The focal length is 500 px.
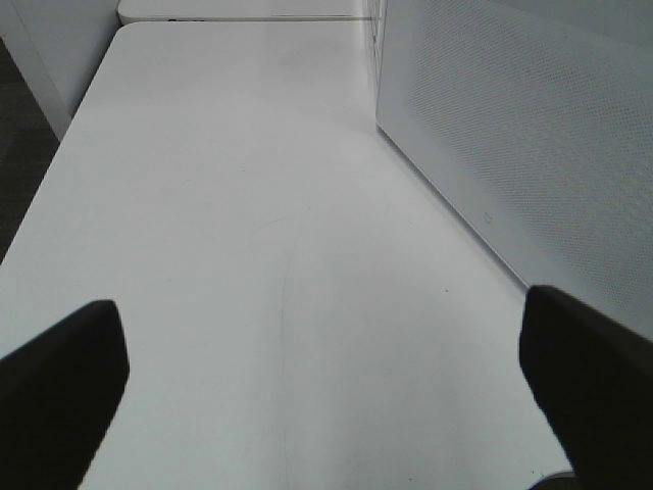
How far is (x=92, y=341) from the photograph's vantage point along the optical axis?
4.13 inches

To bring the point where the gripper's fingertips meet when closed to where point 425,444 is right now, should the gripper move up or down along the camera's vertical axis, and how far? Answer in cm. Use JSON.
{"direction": "down", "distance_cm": 11.8}

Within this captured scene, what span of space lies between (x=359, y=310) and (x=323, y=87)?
30.1 centimetres

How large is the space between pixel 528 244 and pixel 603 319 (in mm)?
302

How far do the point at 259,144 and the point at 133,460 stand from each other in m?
0.318

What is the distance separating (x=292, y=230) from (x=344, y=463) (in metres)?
0.202

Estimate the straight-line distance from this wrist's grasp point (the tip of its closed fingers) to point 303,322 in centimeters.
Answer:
28.6

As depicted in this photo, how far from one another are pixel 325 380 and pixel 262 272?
110 mm

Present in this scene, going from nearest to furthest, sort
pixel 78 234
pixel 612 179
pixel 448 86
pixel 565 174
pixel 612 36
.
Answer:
pixel 612 36 < pixel 612 179 < pixel 565 174 < pixel 448 86 < pixel 78 234

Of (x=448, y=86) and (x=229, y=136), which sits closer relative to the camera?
(x=448, y=86)

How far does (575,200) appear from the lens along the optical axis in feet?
1.071

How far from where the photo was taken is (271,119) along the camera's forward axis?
0.561 m

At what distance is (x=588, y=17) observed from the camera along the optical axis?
0.275 metres

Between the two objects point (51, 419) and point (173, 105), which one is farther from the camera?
point (173, 105)

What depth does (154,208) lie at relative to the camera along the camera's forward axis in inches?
18.86

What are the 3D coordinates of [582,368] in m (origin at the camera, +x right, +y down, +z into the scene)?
(0.050, 0.028, 0.099)

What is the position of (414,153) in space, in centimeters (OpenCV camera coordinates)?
(8.9, -6.8, 49.5)

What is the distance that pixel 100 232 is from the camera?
18.18 inches

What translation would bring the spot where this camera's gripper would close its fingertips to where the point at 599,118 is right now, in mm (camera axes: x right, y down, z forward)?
(157, -91, 170)

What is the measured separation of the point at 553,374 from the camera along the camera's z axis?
109 mm

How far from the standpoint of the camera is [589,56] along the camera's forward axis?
282mm

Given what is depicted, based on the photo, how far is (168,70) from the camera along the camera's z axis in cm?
62.3

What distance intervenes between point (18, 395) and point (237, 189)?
0.419m

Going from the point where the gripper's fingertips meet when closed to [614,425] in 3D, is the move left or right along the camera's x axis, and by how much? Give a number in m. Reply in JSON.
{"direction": "right", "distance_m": 0.051}

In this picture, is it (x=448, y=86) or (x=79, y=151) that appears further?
(x=79, y=151)

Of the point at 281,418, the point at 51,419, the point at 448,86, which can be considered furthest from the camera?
the point at 448,86

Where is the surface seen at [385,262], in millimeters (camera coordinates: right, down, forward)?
(53, 35, 438)
